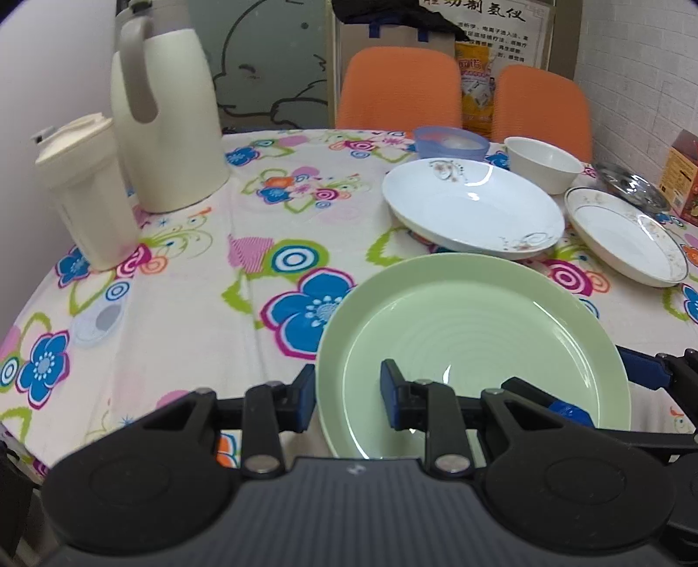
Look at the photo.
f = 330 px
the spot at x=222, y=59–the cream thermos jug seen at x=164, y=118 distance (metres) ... 1.384
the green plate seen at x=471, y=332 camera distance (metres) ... 0.181
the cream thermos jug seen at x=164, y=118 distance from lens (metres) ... 0.252
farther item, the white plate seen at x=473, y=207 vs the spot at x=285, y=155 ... spot at x=285, y=155
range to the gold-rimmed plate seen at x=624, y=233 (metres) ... 0.305
